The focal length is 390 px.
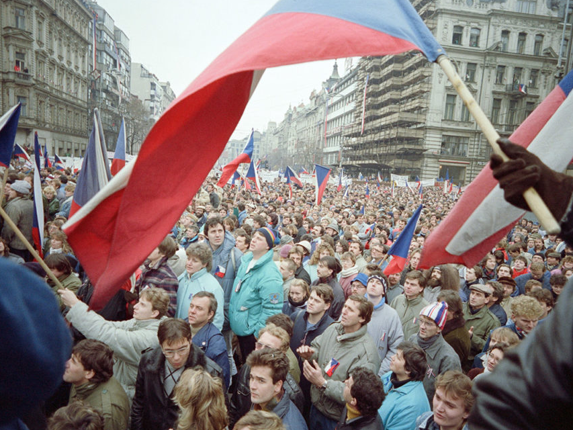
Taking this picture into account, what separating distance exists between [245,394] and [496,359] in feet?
7.06

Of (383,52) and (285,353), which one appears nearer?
(383,52)

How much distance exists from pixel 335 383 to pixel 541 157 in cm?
234

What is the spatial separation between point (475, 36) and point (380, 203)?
1465 inches

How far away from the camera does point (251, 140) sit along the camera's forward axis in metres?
13.4

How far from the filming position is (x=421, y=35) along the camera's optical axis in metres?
2.23

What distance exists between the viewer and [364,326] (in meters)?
4.02

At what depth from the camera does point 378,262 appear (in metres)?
8.03

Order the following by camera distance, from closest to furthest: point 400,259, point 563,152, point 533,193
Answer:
point 533,193
point 563,152
point 400,259

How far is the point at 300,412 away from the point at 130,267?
6.47 feet

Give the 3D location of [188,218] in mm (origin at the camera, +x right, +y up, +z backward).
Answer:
(-2458, -92, -9740)

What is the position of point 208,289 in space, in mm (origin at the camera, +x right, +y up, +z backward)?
(-941, -902, -4702)

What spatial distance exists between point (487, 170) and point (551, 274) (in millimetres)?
5601

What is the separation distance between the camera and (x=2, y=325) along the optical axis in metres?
0.73

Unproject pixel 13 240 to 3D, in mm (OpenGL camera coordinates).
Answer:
(-5082, -469, -7118)

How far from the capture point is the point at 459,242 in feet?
8.89

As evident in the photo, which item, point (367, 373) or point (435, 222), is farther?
point (435, 222)

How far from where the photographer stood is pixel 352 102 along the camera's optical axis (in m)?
79.7

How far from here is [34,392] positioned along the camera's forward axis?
2.64ft

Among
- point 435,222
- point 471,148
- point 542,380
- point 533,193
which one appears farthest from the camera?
point 471,148

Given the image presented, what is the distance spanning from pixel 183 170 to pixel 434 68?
2031 inches

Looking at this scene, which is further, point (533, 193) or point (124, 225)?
point (124, 225)

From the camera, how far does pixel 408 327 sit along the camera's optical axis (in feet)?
17.3
